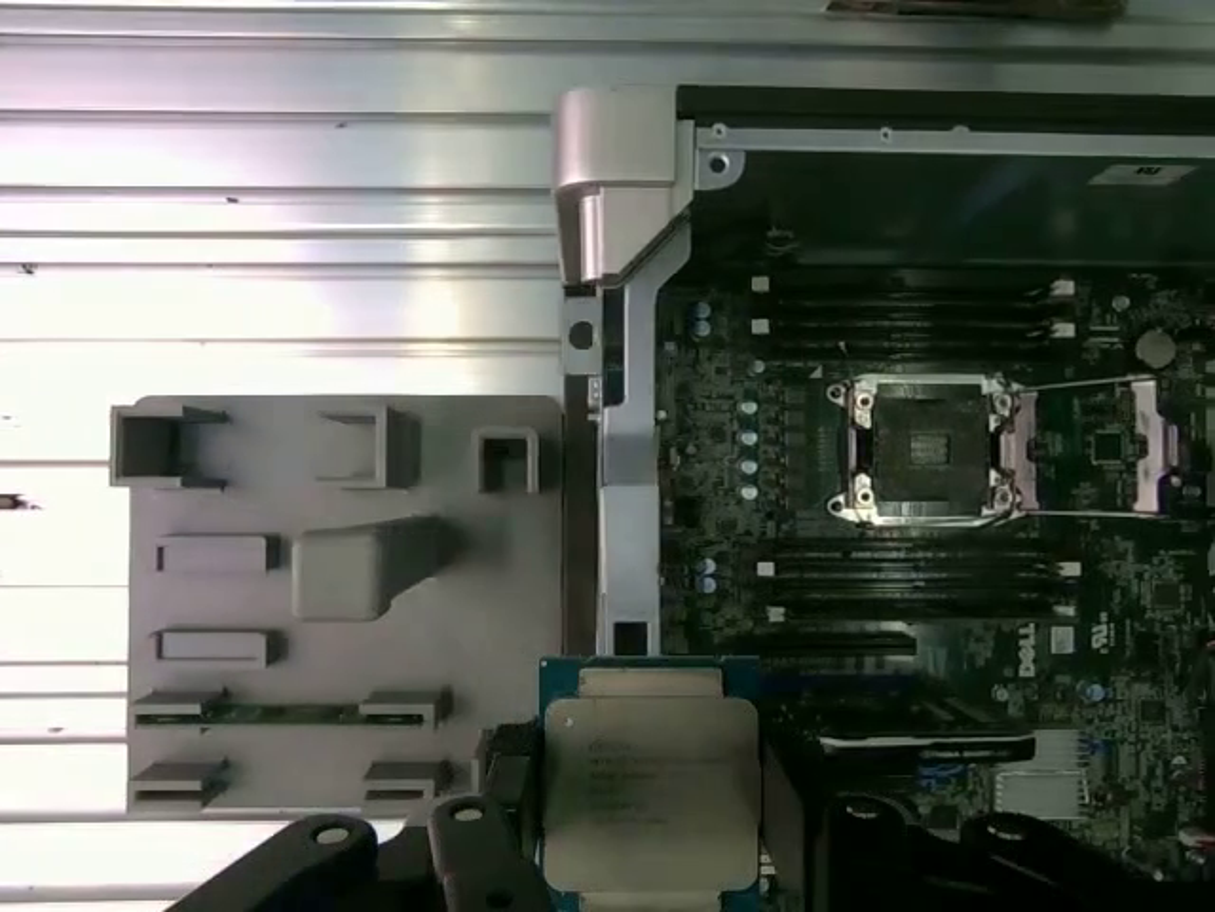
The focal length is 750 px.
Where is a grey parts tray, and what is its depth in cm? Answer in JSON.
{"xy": [348, 559], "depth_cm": 24.1}
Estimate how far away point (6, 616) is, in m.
0.381
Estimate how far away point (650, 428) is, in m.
0.234
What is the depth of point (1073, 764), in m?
0.367
